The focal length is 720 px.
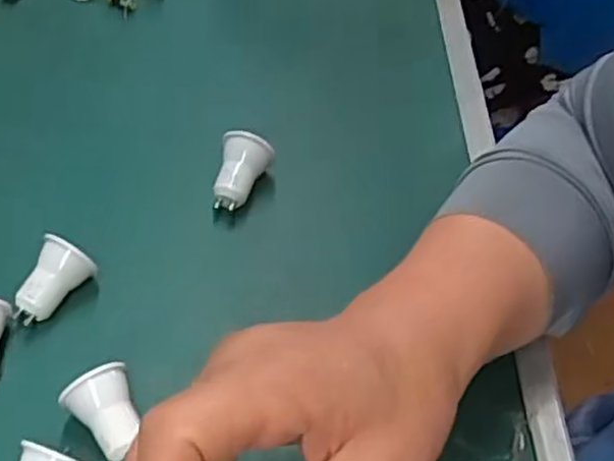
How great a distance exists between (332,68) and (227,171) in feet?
0.832

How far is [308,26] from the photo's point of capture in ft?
2.076

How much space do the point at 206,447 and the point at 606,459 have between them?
325 mm

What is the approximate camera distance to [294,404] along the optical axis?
218 mm

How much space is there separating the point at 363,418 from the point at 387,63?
1.580 feet

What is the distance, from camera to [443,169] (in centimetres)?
71.4

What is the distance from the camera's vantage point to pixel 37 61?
1.883ft

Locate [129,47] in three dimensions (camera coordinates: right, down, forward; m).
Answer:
(-0.147, -0.152, 0.592)

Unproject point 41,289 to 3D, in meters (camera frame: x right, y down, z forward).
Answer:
(-0.139, 0.031, 0.368)

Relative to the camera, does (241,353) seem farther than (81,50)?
No

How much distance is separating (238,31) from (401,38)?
0.151 m

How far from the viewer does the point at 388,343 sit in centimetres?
25.2

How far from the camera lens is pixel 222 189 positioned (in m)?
0.422

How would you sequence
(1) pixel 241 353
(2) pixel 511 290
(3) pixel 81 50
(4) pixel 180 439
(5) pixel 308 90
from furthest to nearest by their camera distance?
(5) pixel 308 90 → (3) pixel 81 50 → (2) pixel 511 290 → (1) pixel 241 353 → (4) pixel 180 439

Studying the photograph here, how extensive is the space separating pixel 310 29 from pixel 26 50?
239 mm

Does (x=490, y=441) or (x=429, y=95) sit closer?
(x=490, y=441)

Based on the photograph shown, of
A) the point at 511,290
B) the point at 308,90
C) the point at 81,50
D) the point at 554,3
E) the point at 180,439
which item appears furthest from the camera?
the point at 554,3

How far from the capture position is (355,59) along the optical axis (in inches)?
25.57

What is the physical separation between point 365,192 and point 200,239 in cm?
17.0

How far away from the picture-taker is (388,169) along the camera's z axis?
27.42 inches

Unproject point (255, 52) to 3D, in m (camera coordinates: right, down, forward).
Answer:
(-0.045, -0.155, 0.627)

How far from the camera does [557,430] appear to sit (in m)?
0.351
